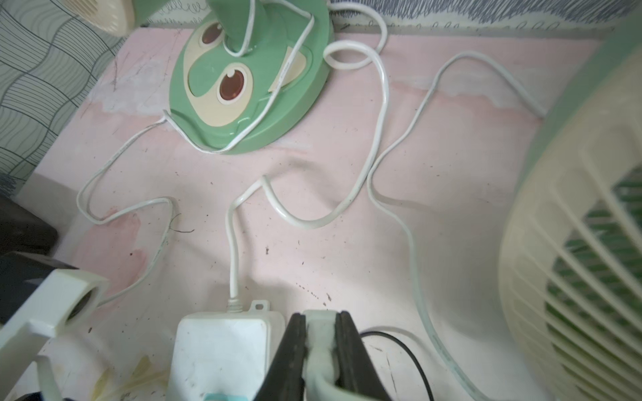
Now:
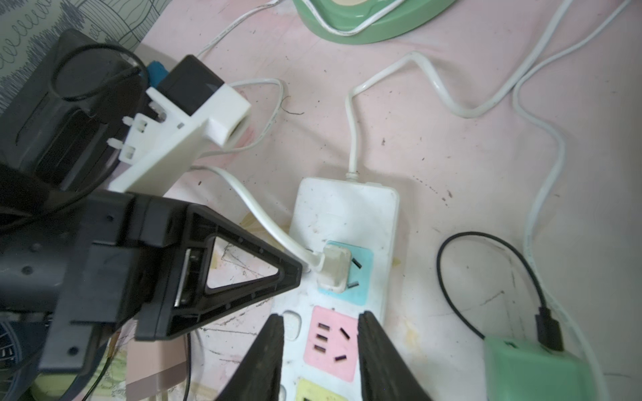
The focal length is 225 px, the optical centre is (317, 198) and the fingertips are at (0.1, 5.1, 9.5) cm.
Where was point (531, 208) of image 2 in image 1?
[403, 298]
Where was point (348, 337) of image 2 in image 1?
out of view
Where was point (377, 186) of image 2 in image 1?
[248, 318]
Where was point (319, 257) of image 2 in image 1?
out of view
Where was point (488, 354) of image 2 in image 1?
out of view
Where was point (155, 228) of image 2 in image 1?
out of view
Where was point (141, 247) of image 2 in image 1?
out of view
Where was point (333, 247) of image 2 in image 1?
[210, 400]
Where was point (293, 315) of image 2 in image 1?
out of view
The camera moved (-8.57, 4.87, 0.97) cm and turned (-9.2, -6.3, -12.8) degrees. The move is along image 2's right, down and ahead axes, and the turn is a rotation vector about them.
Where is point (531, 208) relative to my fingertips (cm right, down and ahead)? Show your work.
Same point in image 1: (403, 298)
Lens distortion: small
Without the rotation = (403, 298) rotated by (9.2, 6.3, 12.8) degrees = (406, 279)
Shift in x = 406 - 531 = -125 px
Pixels from centre = 406 - 317 = 89 px
Depth = (focal length * move right - pixels from centre * move ahead) / shift = (225 * (-8.57) - 89 * 0.97) / (-125) = (-1928.25 - 86.33) / (-125) = -2014.58 / (-125) = 16.1 cm
Right of the camera = (x - centre x) * depth / focal length = (531 - 317) * 16.1 / 225 = 15.3 cm
Down from the camera = (y - centre y) * depth / focal length = (208 - 198) * 16.1 / 225 = 0.7 cm
From the fingertips = (right, down, depth) - fingertips = (15.3, 0.7, 16.1) - (0.1, 5.1, 9.5) = (15.2, -4.4, 6.6) cm
Between the fingers? no
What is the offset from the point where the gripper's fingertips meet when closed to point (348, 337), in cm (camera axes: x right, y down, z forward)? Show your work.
Same point in image 1: out of view, so can't triangulate
Estimated depth ~ 14.6 cm
Right of the camera ~ 2.0 cm
Down from the camera ~ 8.4 cm
From the fingertips = (right, down, depth) - fingertips = (2.0, 8.4, 14.6) - (0.1, 5.1, 9.5) = (1.9, 3.3, 5.1) cm
Between the fingers? no
